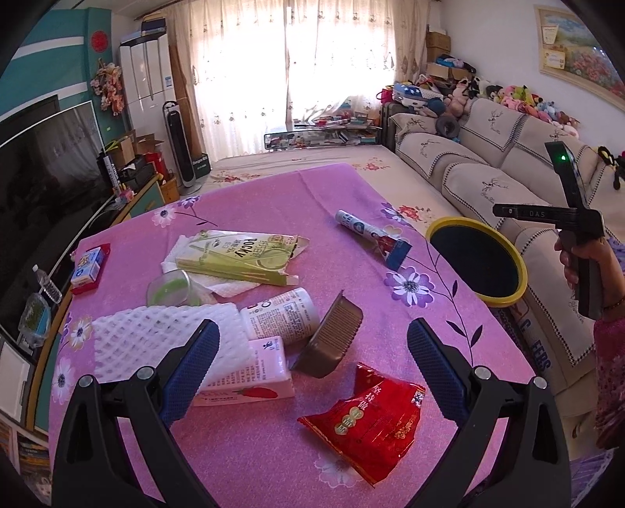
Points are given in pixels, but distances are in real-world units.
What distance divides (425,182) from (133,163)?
2.327m

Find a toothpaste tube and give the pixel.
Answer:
[371, 235]

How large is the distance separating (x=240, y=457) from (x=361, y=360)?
14.2cm

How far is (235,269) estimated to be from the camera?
0.271 meters

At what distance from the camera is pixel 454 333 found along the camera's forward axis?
0.709 ft

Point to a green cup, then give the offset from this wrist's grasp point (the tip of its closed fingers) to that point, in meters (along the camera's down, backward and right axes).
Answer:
(170, 287), offset (-0.007, -0.063, -0.128)

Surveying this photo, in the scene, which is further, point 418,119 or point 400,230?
point 418,119

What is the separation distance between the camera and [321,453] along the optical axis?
0.145 metres

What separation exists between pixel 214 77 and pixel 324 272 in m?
2.761

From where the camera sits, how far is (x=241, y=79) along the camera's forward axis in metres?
2.004

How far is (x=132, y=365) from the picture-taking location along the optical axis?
0.133m

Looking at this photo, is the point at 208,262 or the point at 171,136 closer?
the point at 208,262

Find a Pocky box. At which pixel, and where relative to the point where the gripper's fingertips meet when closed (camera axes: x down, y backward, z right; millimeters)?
[238,256], offset (-36, -151, -85)

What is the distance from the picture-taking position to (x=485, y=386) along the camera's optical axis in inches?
2.12

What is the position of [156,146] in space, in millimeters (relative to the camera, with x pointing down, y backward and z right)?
(-1025, -1713, -1417)

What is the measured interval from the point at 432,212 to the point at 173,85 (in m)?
2.552

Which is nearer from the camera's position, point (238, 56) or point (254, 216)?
point (254, 216)

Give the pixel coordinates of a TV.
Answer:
[43, 176]

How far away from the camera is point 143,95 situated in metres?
1.467

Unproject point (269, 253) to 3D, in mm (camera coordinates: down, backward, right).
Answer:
(-4, -287, -48)

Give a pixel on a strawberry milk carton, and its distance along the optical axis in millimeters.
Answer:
(246,379), 152 millimeters

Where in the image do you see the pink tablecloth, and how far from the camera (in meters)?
[274, 461], 0.139 meters

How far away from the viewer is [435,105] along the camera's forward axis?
5.691 ft
